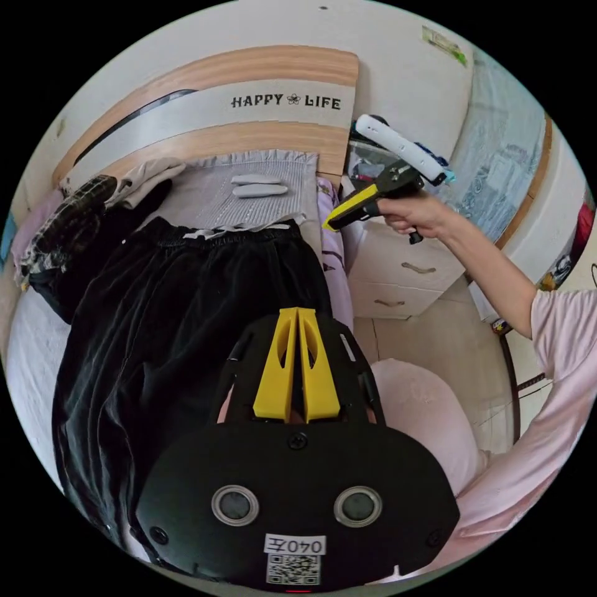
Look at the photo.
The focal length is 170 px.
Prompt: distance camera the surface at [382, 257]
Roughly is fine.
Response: About 66 cm.

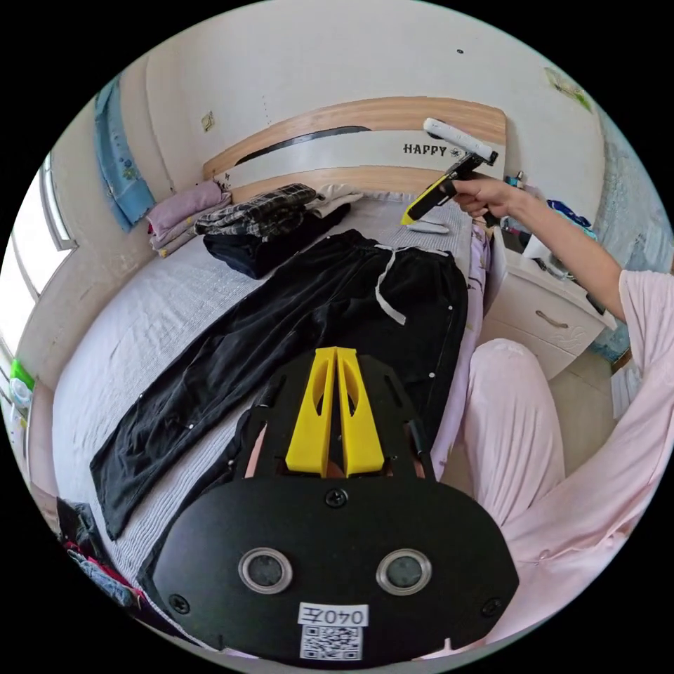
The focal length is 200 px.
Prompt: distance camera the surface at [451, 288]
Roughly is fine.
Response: About 53 cm.

